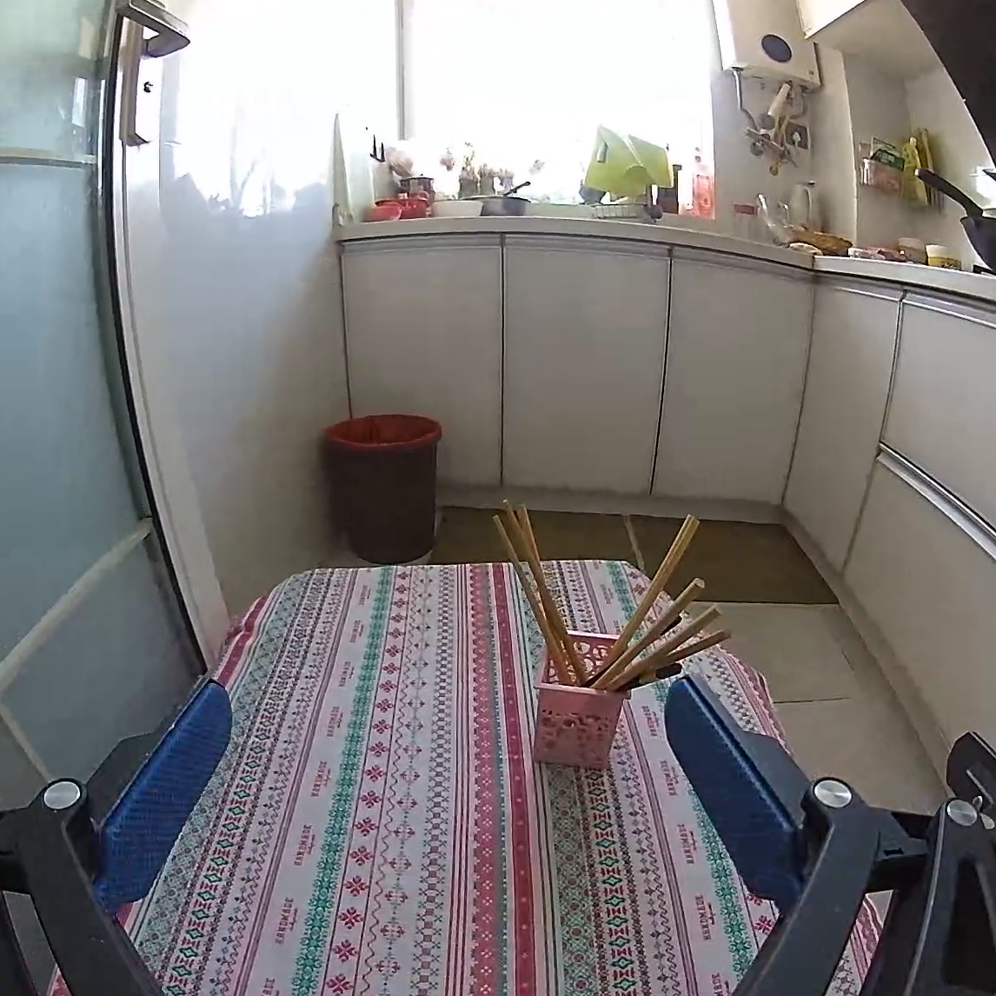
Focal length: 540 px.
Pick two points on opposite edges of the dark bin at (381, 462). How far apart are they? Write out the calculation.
Physical size ≈ 23.8 cm
Opposite edges: (332, 489), (434, 489)
Size in the image = 434 - 332 = 102 px
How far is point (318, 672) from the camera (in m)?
0.564
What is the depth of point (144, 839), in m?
0.067
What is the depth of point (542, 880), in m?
0.342
